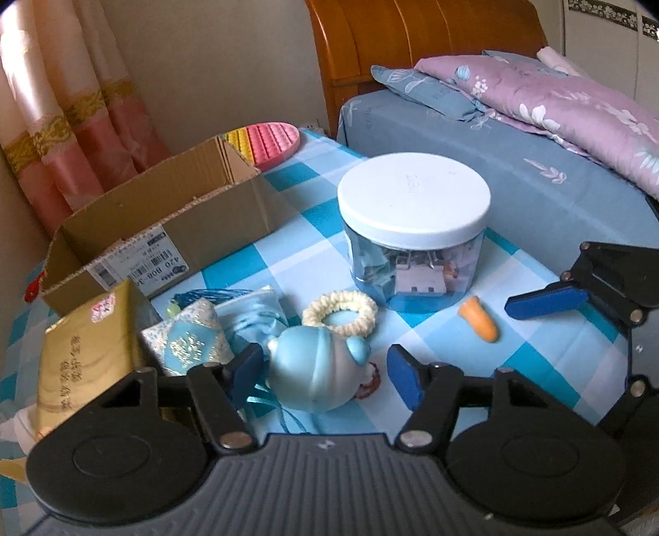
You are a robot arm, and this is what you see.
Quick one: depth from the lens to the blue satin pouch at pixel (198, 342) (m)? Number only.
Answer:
0.149
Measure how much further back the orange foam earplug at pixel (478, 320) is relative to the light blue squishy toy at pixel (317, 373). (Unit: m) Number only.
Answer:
0.041
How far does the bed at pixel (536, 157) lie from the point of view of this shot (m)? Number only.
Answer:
0.527
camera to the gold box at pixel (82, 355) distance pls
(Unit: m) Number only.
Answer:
0.133
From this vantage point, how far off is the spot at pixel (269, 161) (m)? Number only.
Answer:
0.374
